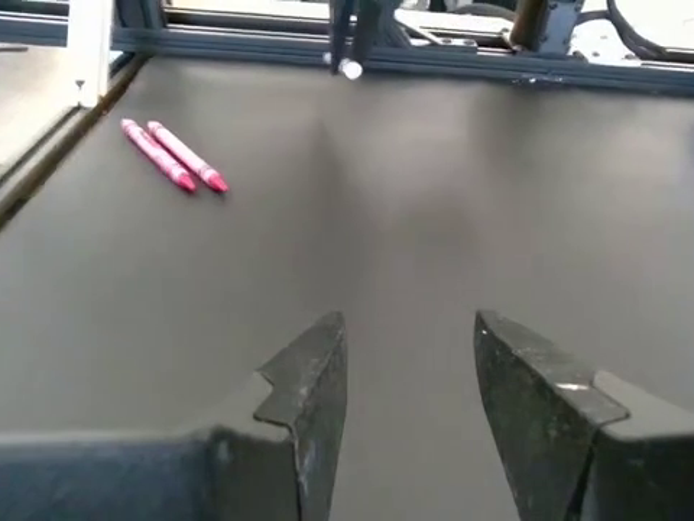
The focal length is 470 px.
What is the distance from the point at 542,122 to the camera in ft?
1.185

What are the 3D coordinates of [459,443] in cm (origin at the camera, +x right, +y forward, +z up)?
(4.1, 17.0, -6.7)

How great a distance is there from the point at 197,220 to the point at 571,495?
23.0cm

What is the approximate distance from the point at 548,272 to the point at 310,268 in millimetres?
122

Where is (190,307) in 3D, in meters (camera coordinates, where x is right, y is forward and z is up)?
(-0.069, 0.211, -0.021)

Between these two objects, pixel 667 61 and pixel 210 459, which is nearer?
pixel 210 459

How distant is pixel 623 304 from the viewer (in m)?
0.222

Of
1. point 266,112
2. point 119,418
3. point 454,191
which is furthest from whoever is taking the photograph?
point 266,112

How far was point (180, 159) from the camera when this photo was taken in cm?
29.4

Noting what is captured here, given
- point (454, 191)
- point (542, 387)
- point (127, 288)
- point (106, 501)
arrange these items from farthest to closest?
point (454, 191) → point (127, 288) → point (542, 387) → point (106, 501)

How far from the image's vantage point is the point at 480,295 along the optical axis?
0.731 ft

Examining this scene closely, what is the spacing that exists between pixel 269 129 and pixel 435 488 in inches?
10.08

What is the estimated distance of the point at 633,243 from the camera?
0.842 feet

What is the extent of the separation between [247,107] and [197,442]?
13.65 inches

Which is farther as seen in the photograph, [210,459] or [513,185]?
[513,185]

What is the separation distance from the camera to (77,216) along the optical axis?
0.255 meters

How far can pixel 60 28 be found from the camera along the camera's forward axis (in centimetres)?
40.5

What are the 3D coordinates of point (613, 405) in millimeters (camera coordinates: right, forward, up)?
(35, 59, -19)

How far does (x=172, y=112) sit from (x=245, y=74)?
0.083m

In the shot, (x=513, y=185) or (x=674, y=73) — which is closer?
(x=513, y=185)

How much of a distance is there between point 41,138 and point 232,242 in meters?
0.164

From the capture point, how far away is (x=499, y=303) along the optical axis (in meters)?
0.220

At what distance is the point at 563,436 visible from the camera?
62 millimetres
